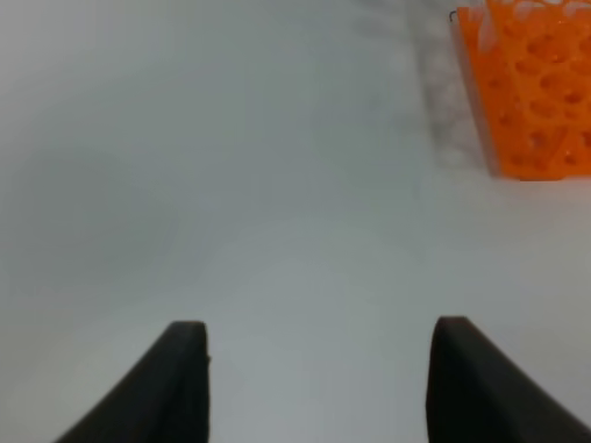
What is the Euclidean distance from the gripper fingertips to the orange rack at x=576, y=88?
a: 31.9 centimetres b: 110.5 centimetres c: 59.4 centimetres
a
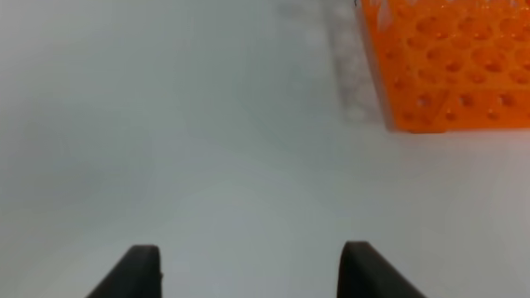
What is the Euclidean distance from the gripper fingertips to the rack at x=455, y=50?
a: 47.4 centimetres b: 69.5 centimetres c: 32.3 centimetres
c
